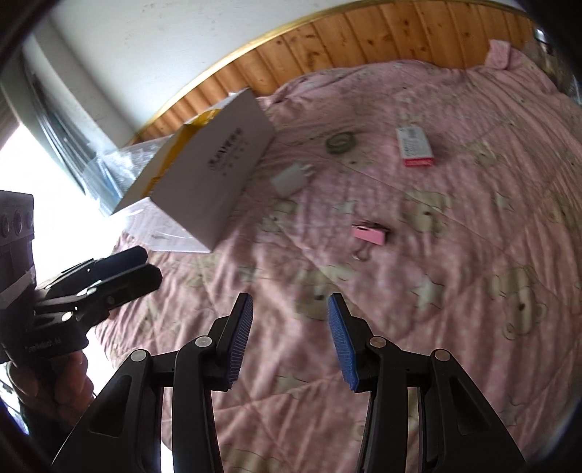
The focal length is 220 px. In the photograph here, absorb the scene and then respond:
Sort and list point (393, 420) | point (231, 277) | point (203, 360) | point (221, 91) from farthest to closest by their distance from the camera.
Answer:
point (221, 91)
point (231, 277)
point (203, 360)
point (393, 420)

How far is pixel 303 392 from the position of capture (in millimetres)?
144

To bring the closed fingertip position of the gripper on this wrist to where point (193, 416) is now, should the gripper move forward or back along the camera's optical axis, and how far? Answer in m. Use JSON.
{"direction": "back", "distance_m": 0.087}

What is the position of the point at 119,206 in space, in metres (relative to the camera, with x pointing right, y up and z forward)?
(-0.342, 0.070, 0.356)

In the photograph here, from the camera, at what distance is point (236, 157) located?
1.149ft

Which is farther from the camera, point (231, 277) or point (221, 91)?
point (221, 91)

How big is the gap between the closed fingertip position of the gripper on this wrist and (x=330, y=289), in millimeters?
71

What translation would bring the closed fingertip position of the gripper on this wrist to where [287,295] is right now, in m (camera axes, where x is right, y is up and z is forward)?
(-0.002, -0.014, 0.076)

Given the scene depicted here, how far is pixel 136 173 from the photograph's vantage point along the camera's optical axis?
2.841ft

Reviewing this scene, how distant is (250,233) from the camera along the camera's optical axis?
11.33 inches

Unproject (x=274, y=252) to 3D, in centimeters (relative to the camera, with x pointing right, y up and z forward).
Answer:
(-1.5, -1.3, 24.7)

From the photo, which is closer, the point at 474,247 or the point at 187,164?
the point at 474,247

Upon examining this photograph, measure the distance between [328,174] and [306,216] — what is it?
75mm

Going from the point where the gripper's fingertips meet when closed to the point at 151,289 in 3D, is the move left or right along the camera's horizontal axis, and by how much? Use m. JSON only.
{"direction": "left", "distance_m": 0.090}

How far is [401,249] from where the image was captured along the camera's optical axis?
179 millimetres

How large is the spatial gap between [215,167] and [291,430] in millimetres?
336

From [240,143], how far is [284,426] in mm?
395

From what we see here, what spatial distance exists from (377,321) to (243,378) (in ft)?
0.41

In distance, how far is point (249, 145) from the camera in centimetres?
37.9

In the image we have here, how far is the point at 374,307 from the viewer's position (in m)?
0.16

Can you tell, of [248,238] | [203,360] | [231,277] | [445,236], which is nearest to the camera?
[203,360]

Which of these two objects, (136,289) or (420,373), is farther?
(136,289)

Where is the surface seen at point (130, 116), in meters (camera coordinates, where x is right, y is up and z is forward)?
(-0.806, 0.631, 0.796)

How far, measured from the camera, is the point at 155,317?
0.28 m

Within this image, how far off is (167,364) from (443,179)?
0.28 metres

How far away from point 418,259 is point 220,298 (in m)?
0.21

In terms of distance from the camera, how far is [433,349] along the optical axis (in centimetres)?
12.0
